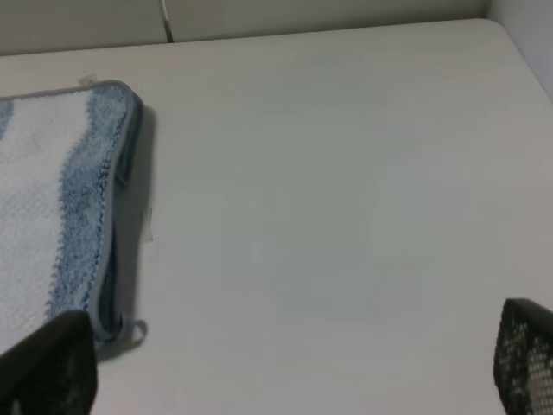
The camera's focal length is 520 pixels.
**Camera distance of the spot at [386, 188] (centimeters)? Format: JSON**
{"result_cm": 49.0}

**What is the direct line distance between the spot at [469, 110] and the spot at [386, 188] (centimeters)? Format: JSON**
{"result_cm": 14.5}

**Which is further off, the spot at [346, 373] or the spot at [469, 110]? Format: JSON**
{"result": "spot at [469, 110]"}

